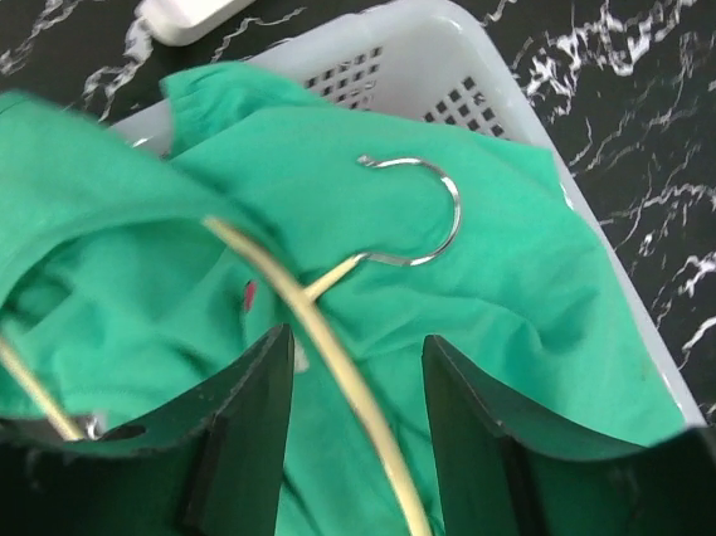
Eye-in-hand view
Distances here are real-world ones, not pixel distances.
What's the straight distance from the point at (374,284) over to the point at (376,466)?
Around 7.4cm
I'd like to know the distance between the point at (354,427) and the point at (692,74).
Around 45.1cm
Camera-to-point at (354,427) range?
Around 19.6cm
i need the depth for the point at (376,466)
Around 19.5cm
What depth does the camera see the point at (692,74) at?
Around 43.8cm
